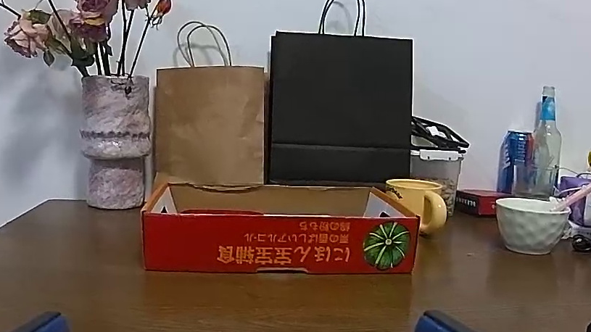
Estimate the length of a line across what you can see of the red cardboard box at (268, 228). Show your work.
Real span ≈ 32.2 cm
Edges: (142, 225), (417, 233)
Span in pixels = sqrt((417 - 142)^2 + (233 - 225)^2) = 275 px
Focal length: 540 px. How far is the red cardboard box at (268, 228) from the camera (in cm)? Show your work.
Distance from the camera = focal length * real span / span in pixels = 540 * 32.2 / 275 = 63.2 cm
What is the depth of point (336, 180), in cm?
94.3
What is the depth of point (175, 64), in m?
1.023
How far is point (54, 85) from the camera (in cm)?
103.0
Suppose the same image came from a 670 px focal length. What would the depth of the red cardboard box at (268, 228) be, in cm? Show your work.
Distance from the camera = focal length * real span / span in pixels = 670 * 32.2 / 275 = 78.5 cm
